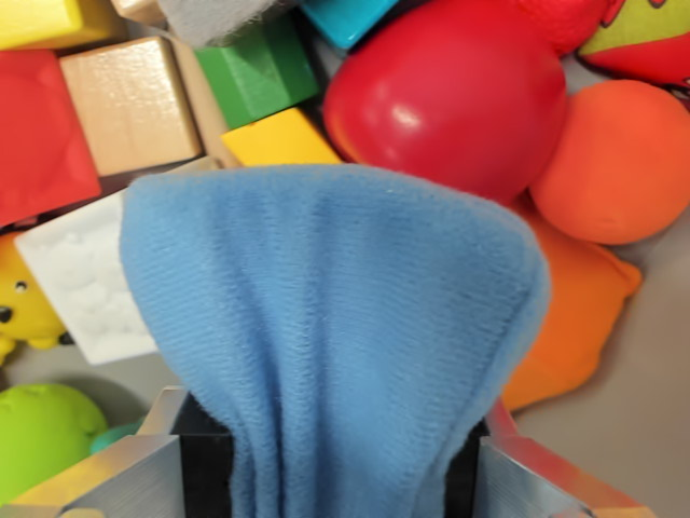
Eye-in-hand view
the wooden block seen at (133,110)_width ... 4.0 cm
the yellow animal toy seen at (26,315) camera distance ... 21.9 cm
